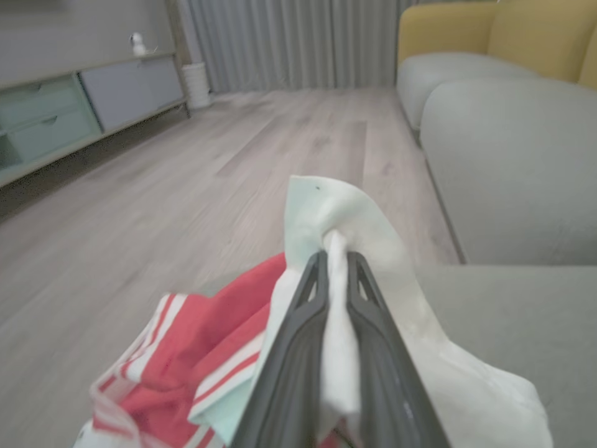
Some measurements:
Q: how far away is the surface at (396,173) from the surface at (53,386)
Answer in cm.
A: 130.4
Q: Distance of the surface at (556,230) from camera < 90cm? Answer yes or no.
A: Yes.
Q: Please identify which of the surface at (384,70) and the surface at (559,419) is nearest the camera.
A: surface at (559,419)
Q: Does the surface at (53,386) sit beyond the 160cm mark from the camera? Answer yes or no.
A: No.
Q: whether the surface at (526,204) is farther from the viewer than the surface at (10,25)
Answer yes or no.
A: No.
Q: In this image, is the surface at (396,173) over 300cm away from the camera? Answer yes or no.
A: No.
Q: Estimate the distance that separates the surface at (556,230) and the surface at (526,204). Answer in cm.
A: 6.9
